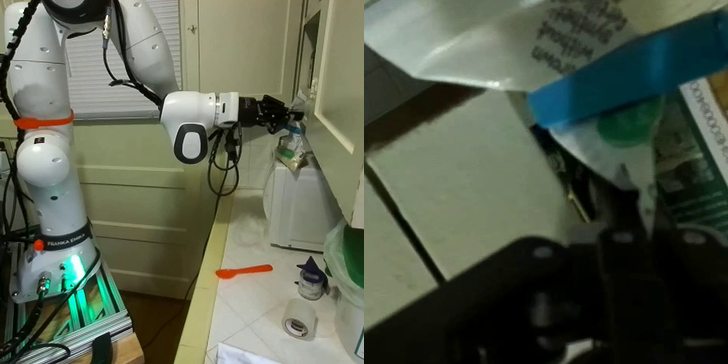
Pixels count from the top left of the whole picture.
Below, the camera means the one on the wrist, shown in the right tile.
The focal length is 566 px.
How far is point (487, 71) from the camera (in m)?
0.14
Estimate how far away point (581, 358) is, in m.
0.09
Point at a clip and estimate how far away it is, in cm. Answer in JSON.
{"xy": [635, 74], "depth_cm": 13.4}
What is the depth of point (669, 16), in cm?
20.0
